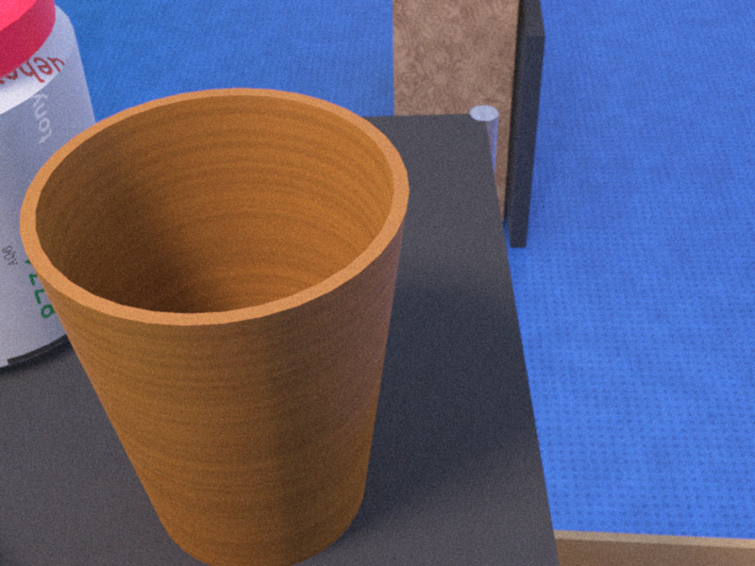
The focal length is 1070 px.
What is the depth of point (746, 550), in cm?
78.8
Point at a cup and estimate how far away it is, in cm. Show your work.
Position in the image: (220, 237)
Endpoints: (165, 529), (231, 88)
Apparent size = sqrt((231 - 165)^2 + (529 - 88)^2) = 446 px
Real size: about 10.8 cm
Depth = focal length * real size / apparent size = 1070 * 10.8 / 446 = 25.9 cm
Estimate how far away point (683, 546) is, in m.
0.790
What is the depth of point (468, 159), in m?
0.388
